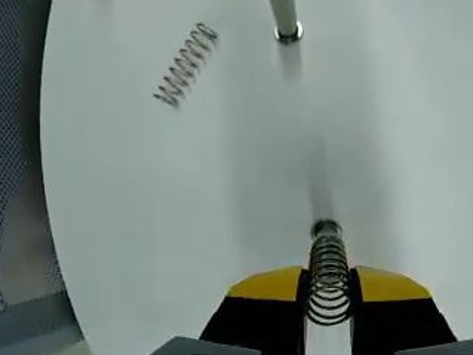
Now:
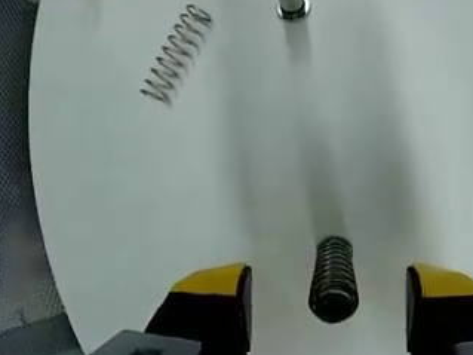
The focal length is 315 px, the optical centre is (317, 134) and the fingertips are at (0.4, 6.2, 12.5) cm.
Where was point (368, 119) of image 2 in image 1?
[350, 131]
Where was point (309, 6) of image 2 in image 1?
[302, 31]
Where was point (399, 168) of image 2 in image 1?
[375, 175]
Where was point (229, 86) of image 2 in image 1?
[231, 97]
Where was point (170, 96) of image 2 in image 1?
[179, 101]
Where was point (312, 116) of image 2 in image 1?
[301, 128]
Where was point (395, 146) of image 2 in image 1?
[373, 155]
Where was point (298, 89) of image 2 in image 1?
[290, 104]
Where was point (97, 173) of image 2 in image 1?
[107, 164]
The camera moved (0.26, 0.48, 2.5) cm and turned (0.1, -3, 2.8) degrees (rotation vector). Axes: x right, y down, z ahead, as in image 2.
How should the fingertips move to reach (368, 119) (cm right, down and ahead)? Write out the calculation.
Same point in image 1: (350, 131)
Lens distortion: small
Without the rotation = (350, 131) rotated by (-0.1, 3, -2.8) degrees = (367, 130)
Shift in y = 130 - 119 = 11 px
Pixels from centre = 130 - 134 = -4 px
Depth = (focal length * move down - pixels from centre * move ahead) / shift = (315 * 0.48 - (-4) * 2.5) / 11 = (151.2 - (-10)) / 11 = 161.2 / 11 = 14.7 cm
Right of the camera = (x - centre x) * depth / focal length = (368 - 317) * 14.7 / 315 = 2.4 cm
Down from the camera = (y - centre y) * depth / focal length = (119 - 134) * 14.7 / 315 = -0.7 cm
Offset = (right, down, depth) - fingertips = (2.4, -0.7, 14.7) - (0.4, 6.2, 12.5) = (2.0, -6.9, 2.2) cm
Would the fingertips close on that exact spot? no
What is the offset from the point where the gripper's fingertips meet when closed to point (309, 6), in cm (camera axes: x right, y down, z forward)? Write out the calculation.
Same point in image 1: (302, 31)
Lens distortion: too large to triangulate
Depth ~ 14.6 cm
Right of the camera ~ -0.4 cm
Down from the camera ~ -6.3 cm
Offset = (right, down, depth) - fingertips = (-0.4, -6.3, 14.6) - (0.4, 6.2, 12.5) = (-0.8, -12.5, 2.1) cm
Would the fingertips close on that exact spot? no
